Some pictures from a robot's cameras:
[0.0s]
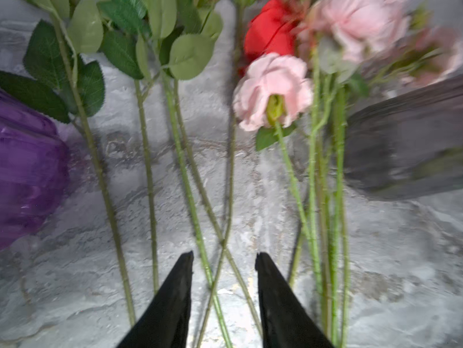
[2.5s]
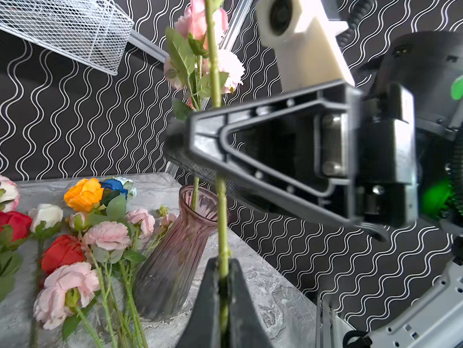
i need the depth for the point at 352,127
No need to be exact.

10 cm

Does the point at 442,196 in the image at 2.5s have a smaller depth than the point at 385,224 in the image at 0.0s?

Yes

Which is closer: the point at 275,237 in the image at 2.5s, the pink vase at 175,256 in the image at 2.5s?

The pink vase at 175,256 in the image at 2.5s

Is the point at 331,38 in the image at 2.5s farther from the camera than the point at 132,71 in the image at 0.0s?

No

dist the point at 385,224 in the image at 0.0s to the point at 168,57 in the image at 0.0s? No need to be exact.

30 cm

